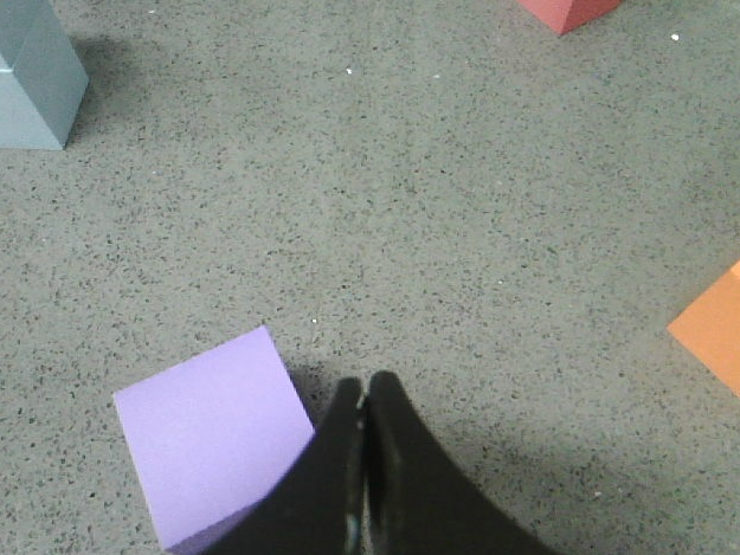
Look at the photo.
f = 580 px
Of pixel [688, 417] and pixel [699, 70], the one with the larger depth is pixel [699, 70].
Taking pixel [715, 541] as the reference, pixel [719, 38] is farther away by 16.0 cm.
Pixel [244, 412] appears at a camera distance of 21.6 cm.
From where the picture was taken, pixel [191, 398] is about 21.8 cm away.
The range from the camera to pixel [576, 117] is 37.5 cm.
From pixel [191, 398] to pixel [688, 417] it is 22.9 cm.
